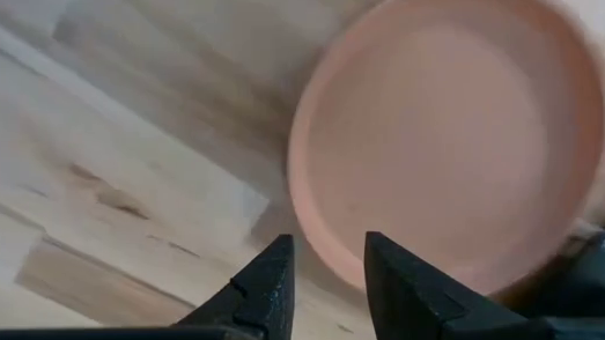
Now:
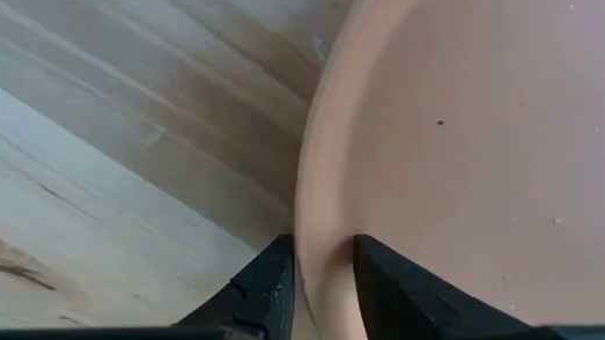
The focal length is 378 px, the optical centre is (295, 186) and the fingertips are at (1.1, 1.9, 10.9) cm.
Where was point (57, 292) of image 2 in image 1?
[150, 220]
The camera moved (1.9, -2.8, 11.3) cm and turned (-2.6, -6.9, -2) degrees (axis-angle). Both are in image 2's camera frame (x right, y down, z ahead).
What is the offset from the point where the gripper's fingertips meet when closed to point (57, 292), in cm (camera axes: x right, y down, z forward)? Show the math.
Match in image 1: (150, 220)
Lens distortion: small
Corrected for the turn = (150, 220) rotated by (2.6, 6.9, 2) degrees = (200, 198)
Disparity in x = 200 - 57 = 143 px
Pixels from centre = 200 - 295 = -95 px
Depth = (focal length * move right - pixels from centre * move ahead) / disparity = (378 * 1.9 - (-95) * 11.3) / 143 = (718.2 - (-1073.5)) / 143 = 1791.7 / 143 = 12.5 cm
Right of the camera = (x - centre x) * depth / focal length = (57 - 295) * 12.5 / 378 = -7.9 cm
Down from the camera = (y - centre y) * depth / focal length = (292 - 186) * 12.5 / 378 = 3.5 cm
From the fingertips = (right, down, depth) - fingertips = (-7.9, 3.5, 12.5) - (1.1, 1.9, 10.9) = (-9.0, 1.6, 1.6) cm
If I closed now, would that point be between the fingertips? no
